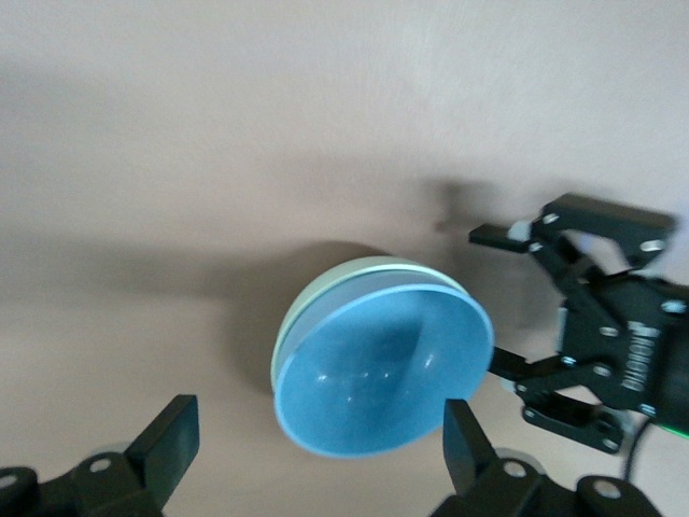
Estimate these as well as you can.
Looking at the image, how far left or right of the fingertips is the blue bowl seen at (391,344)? right by 4.1 cm
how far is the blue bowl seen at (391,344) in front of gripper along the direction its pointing 13.8 cm
